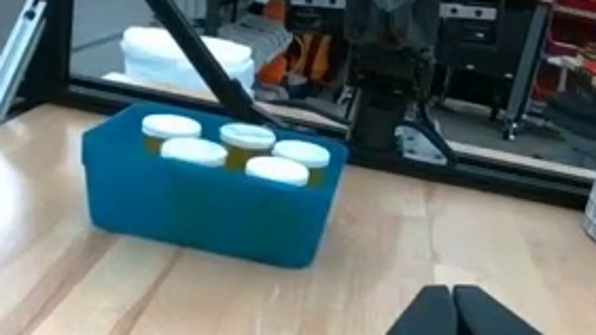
Input: In this picture, how far from the camera is pixel (107,166), in inches? Roughly is fine.
Output: Around 20 in.
Input: Guess how far pixel (397,189) is from the lens. Answer in inches. Roughly is fine.
Output: Its depth is about 28 in.
Input: Please report the distance between the lens and pixel (134,79). Answer in inches. Roughly is fine.
Output: It's 35 in away.
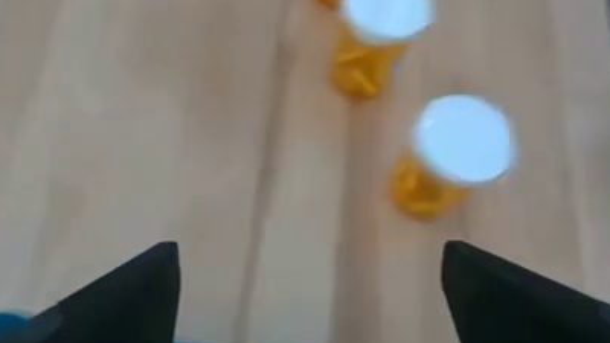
Input: In this picture, how far from the camera is pixel (87,305), in inches? Roughly is fine.
Output: Around 3 in.
Input: Guess how far pixel (186,48) is from the lens. Answer in inches. Roughly is fine.
Output: Its depth is about 12 in.
Input: Please report the distance between the lens and pixel (64,130). Answer in inches. Roughly is fine.
Output: It's 11 in away.
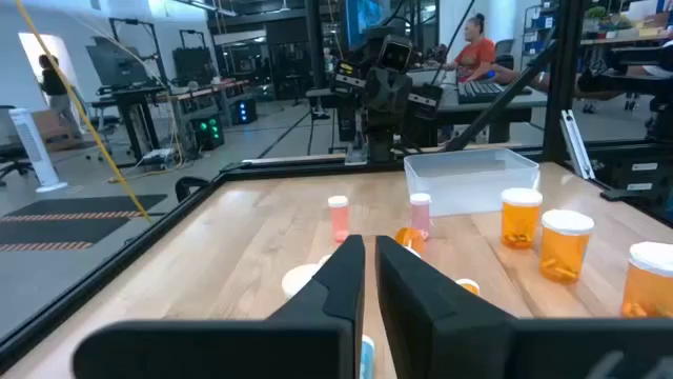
Input: In this picture, how far from the camera is pixel (263,297), in inches? Roughly is fine.
Output: Around 15 in.
Input: Guess how far pixel (96,66) is from the lens. Answer in inches. Roughly is fine.
Output: Its depth is about 140 in.
Input: Please report the distance between the lens and pixel (144,46). Answer in inches. Roughly is fine.
Output: It's 170 in away.
